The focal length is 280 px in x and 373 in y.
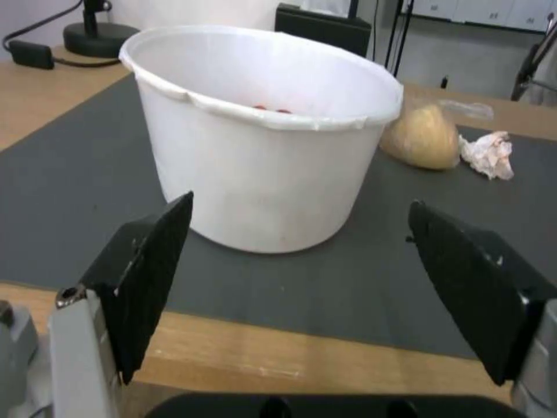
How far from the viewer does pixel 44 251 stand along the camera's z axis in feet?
0.565

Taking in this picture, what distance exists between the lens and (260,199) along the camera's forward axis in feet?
0.561

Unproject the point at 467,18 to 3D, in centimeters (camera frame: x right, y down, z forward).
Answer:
(177.4, -134.4, 260.7)

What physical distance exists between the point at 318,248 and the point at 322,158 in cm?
7.7

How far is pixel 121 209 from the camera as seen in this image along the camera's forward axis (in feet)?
0.692

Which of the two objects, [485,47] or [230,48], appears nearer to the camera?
[230,48]

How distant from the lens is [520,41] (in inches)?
110.39

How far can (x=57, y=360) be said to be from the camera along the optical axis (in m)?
0.061

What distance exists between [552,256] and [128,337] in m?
0.346

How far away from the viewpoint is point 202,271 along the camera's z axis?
0.622 feet

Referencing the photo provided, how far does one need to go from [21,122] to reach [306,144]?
29.6 cm

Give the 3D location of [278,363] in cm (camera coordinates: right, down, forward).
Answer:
(0.1, 6.3, 15.6)

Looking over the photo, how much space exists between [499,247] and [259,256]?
0.146m

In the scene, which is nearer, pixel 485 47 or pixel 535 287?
pixel 535 287

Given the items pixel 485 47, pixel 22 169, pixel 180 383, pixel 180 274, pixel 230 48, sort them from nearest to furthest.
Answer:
pixel 180 383
pixel 180 274
pixel 22 169
pixel 230 48
pixel 485 47

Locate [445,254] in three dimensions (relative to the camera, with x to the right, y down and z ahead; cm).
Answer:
(6.2, 1.2, 10.3)

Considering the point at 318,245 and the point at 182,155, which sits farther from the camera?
the point at 318,245

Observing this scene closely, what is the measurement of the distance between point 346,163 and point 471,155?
29.4 cm

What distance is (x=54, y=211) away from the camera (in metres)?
0.197

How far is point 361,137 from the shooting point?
0.176 m

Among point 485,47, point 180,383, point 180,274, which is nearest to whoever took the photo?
point 180,383

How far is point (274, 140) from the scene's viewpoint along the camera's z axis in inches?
5.74

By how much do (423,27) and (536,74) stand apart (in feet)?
4.047
